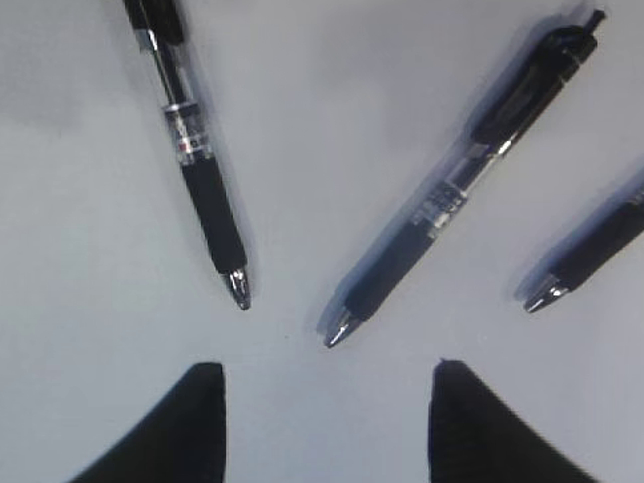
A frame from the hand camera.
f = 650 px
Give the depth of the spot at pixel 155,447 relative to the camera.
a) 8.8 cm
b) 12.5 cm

a

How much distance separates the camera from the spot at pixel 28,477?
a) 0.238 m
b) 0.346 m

a

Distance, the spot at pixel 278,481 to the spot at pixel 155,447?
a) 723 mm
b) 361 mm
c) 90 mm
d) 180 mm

d

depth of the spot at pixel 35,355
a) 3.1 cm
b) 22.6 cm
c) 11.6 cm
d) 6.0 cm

b

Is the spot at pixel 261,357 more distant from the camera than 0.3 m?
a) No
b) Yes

a

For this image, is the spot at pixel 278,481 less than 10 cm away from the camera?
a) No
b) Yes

a

